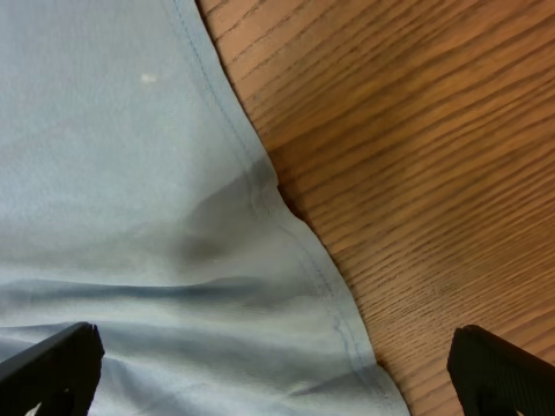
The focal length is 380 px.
Need depth of pixel x=315, y=298 from the camera. In centimetres, please. Number only.
21.7
Give me the range from the camera to pixel x=254, y=105. In centimetres, please. Number only.
18.4
checking depth order, pixel x=84, y=267 or pixel x=421, y=81 nearer the camera?
pixel x=421, y=81
Compute the norm of the vector from pixel x=421, y=243 to pixel x=254, y=105. In centimetres, please. Number only.
11.5
